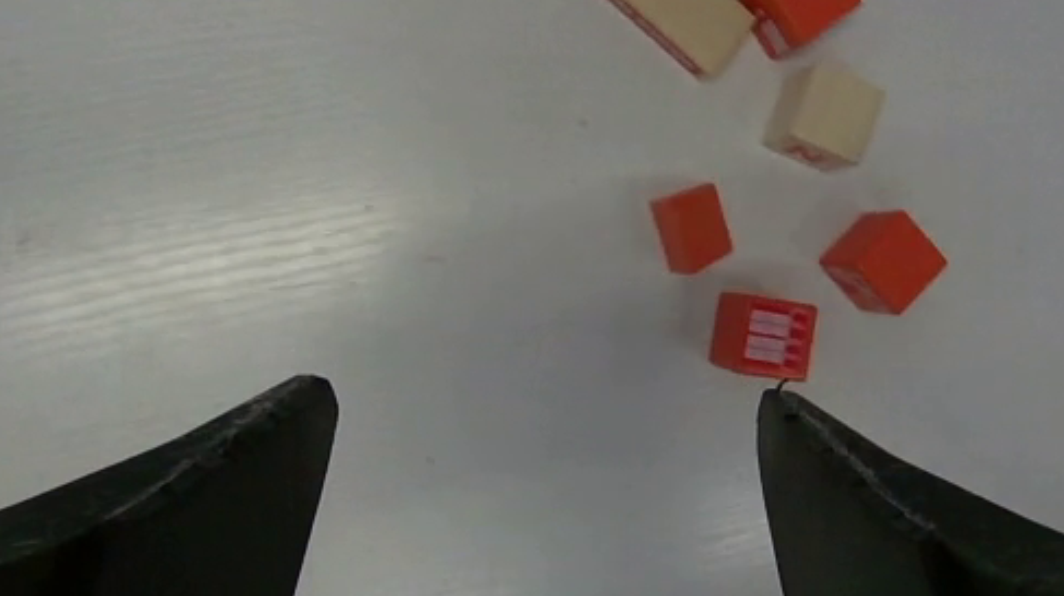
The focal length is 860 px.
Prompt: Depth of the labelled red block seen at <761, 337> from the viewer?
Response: 31.8 cm

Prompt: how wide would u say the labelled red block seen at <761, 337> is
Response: 3.6 cm

